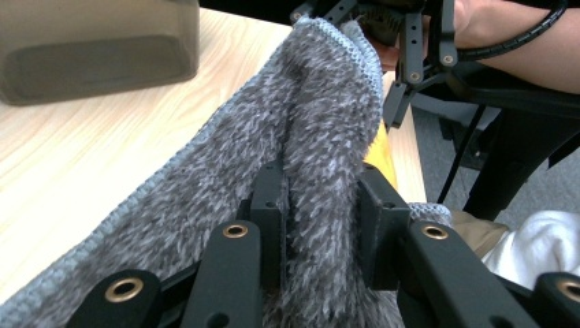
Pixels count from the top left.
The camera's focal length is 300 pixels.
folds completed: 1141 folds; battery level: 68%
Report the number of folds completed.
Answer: The number of folds completed is 1141 folds.
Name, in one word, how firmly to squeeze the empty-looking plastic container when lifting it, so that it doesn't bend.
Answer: Gently
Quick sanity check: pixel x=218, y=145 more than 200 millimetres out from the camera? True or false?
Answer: False
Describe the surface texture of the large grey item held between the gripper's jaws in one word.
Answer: Fuzzy
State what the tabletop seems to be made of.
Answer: The tabletop seems to be made of light-coloured wood or a wood-look laminate.
